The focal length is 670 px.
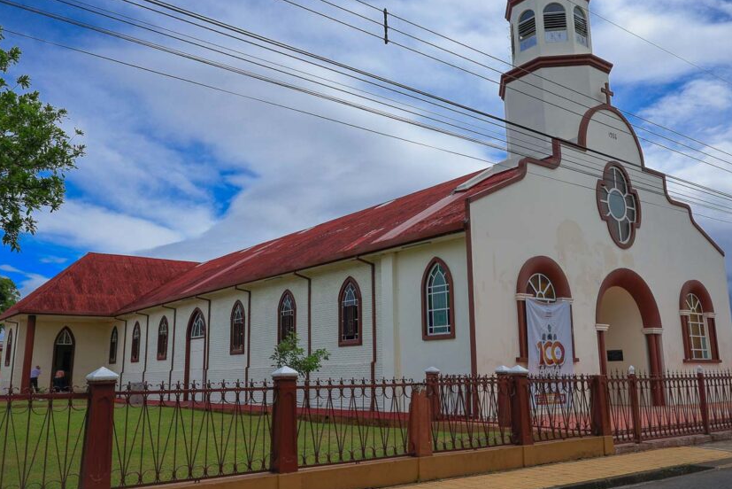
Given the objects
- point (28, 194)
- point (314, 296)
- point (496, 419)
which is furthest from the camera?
point (314, 296)

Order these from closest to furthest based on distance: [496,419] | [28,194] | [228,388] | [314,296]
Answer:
[228,388] < [496,419] < [28,194] < [314,296]

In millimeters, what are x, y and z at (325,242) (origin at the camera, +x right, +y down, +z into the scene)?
(-1373, -78, 22723)

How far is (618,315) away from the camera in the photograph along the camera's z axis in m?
20.6

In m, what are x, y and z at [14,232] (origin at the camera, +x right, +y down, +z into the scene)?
(-8.01, -0.28, 15.44)

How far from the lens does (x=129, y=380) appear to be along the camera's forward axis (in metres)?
31.5

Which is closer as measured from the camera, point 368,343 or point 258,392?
point 368,343

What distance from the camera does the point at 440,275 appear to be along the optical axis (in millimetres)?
16194

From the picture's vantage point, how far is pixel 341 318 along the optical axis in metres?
19.2

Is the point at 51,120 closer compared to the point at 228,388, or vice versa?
the point at 228,388

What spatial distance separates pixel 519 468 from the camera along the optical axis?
33.6ft

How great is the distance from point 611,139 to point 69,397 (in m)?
17.1

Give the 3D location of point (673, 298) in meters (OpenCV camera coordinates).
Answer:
(9.37, 1.63, 20.32)

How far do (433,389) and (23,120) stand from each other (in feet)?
38.2

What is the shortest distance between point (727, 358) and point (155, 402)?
20566 millimetres

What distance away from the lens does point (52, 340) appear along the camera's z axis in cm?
3223

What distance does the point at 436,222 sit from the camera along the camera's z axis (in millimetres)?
16321

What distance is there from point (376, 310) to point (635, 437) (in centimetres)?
753

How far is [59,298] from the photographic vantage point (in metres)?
32.5

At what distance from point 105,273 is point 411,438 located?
100 feet

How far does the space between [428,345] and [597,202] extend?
6623mm

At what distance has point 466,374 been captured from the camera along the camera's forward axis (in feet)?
49.6

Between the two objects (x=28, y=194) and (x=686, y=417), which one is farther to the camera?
(x=28, y=194)
